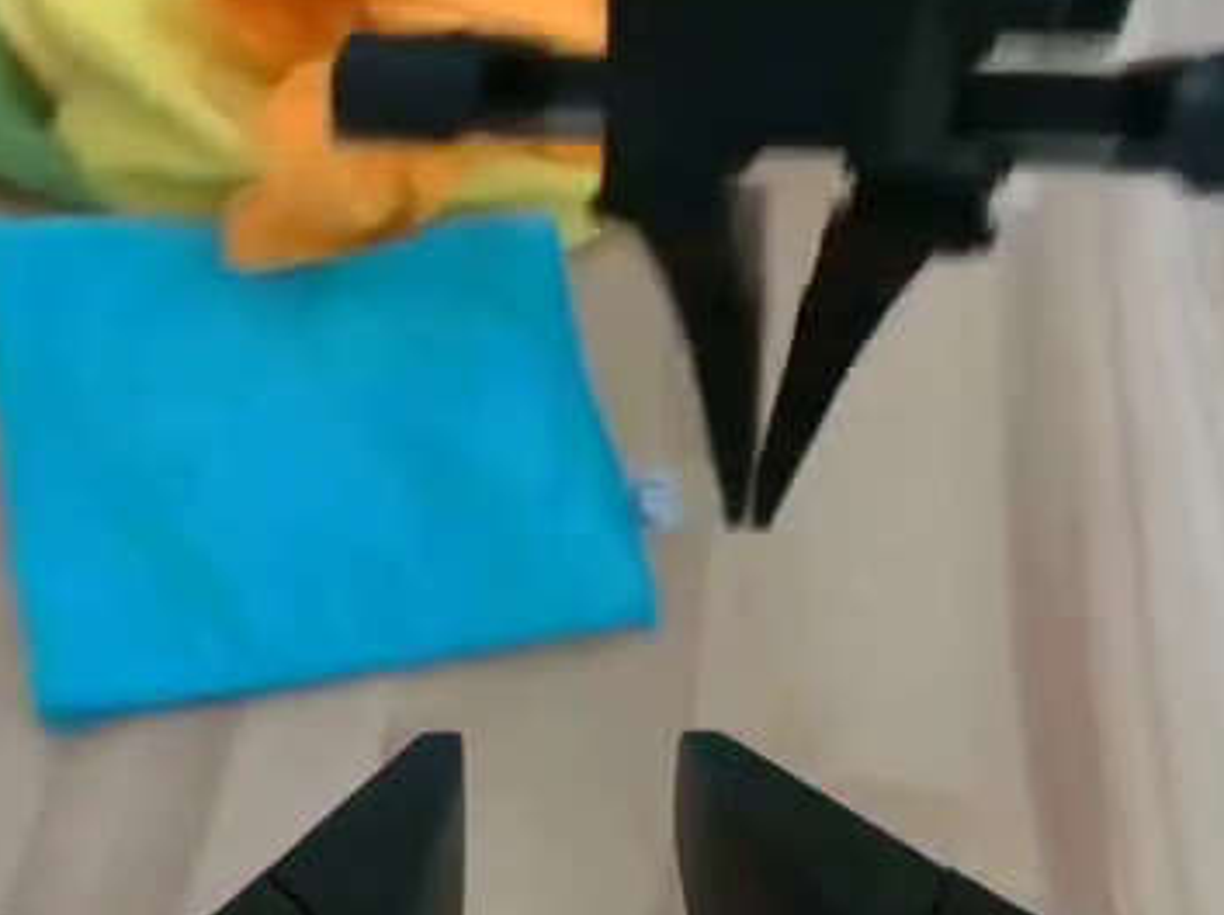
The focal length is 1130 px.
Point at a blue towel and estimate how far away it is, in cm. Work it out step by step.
Location: (317, 493)
Opposite edges: (4, 478), (582, 381)
Span in the image = sqrt((582 - 4)**2 + (478 - 381)**2) = 586 px
True span ~ 18.9 cm
Distance from the camera = focal length * true span / span in the image = 1130 * 18.9 / 586 = 36.4 cm
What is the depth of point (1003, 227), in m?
0.47
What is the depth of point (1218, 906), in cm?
35.4
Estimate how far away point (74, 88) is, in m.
0.37
